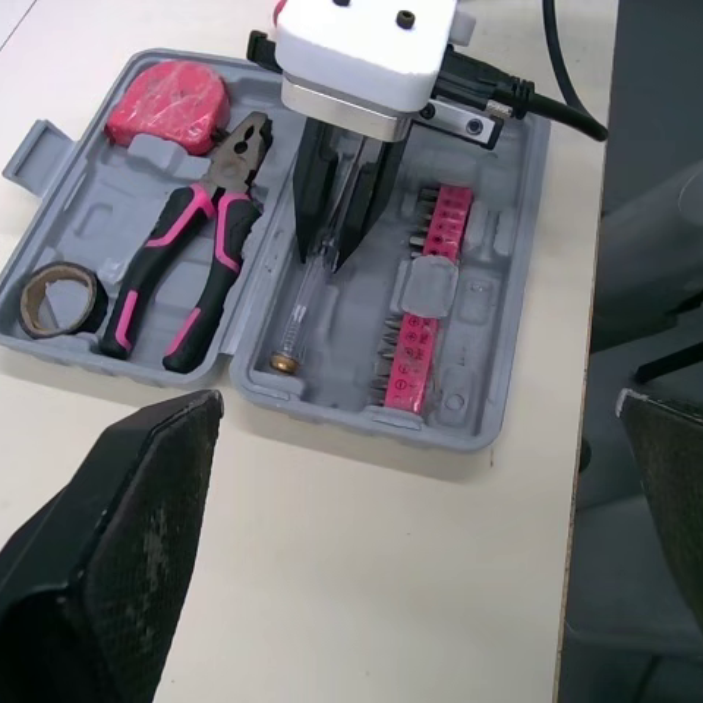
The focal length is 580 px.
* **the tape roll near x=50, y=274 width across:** 0.040 metres.
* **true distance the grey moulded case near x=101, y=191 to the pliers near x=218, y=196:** 0.066 metres.
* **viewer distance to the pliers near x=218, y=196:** 0.303 metres.
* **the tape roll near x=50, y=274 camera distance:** 0.284 metres.
